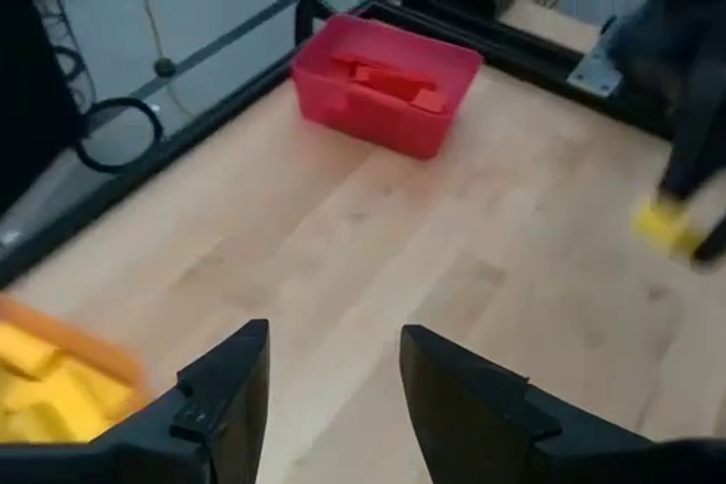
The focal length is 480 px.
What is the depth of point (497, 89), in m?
0.593
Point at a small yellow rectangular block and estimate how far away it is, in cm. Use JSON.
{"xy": [68, 396], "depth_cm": 34.4}
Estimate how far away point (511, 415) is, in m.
0.065
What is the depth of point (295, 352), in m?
0.401
